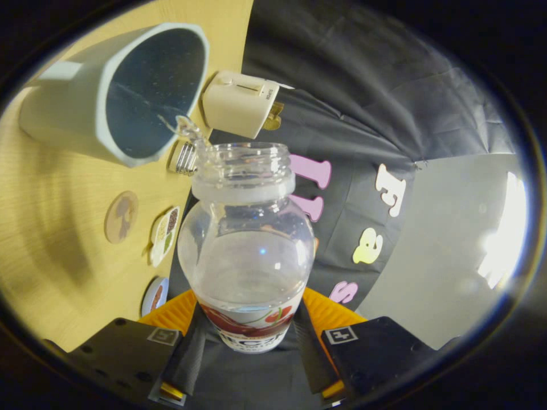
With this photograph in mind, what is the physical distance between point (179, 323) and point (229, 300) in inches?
1.64

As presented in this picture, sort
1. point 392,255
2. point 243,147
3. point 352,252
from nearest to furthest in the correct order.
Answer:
point 243,147 → point 352,252 → point 392,255

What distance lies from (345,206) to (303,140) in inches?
17.12

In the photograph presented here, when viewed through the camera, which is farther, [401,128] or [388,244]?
[388,244]

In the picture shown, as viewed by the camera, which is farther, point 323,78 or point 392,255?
point 392,255

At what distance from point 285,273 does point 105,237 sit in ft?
0.749

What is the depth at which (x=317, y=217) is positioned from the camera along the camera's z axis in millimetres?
888

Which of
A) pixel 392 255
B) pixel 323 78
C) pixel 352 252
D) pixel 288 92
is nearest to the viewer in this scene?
pixel 323 78

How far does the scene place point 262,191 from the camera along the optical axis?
0.070 m

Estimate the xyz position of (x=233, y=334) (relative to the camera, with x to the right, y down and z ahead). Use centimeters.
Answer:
(-2.3, 9.4, 8.9)

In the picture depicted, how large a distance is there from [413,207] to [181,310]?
151.5cm

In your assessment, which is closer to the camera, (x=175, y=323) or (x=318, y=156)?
(x=175, y=323)

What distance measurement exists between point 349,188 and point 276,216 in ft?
3.126

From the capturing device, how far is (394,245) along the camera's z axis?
3.558 ft

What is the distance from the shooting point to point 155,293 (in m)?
0.337

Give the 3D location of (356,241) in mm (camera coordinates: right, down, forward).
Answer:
(476, 232, 972)

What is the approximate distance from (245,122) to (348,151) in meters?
0.709

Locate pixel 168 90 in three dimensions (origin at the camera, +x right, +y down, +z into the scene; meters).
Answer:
(-0.052, -0.070, 0.068)

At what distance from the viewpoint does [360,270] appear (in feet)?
3.316

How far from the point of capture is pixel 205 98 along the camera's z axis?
0.319m

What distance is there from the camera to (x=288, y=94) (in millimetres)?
808

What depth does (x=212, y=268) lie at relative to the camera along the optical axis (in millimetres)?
74

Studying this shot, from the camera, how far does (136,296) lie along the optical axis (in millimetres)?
272
